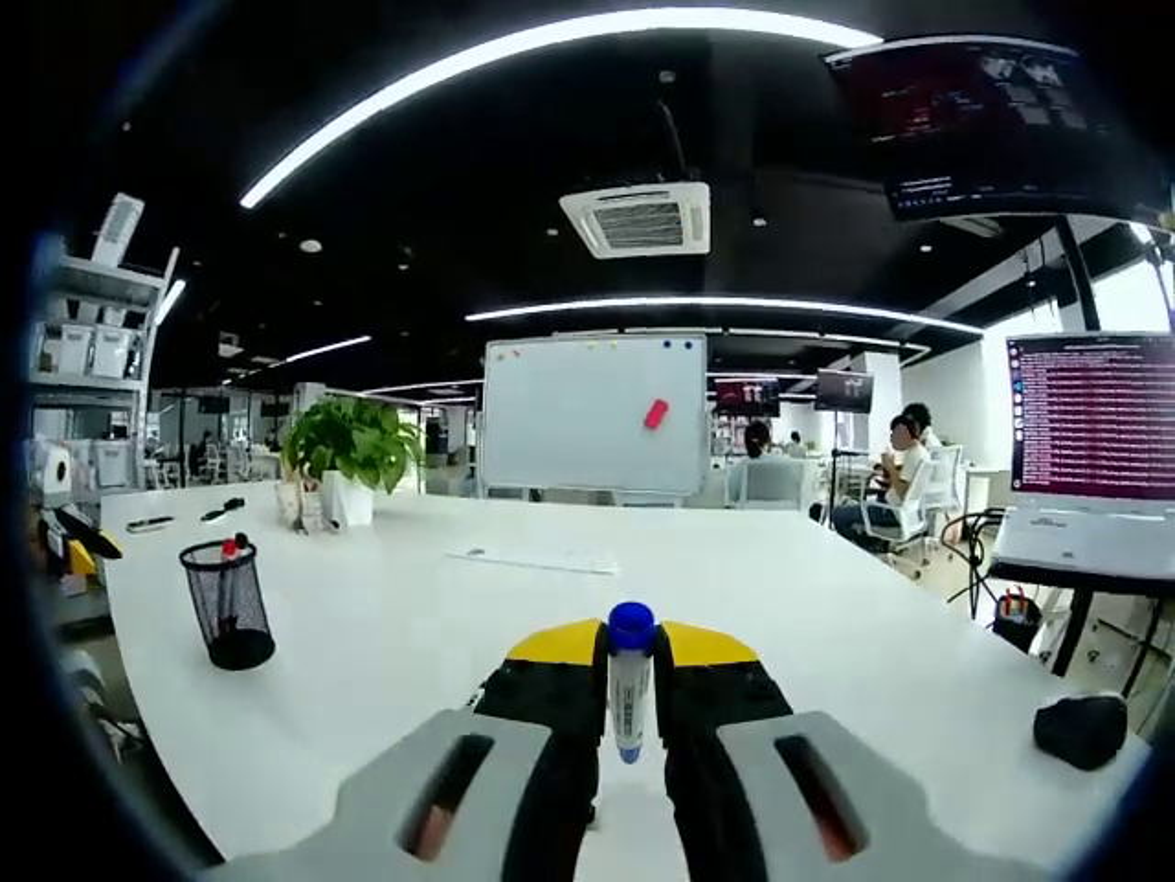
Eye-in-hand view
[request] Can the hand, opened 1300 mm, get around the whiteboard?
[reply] yes
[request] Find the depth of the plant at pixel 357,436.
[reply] 681 mm
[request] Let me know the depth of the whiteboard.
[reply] 1475 mm
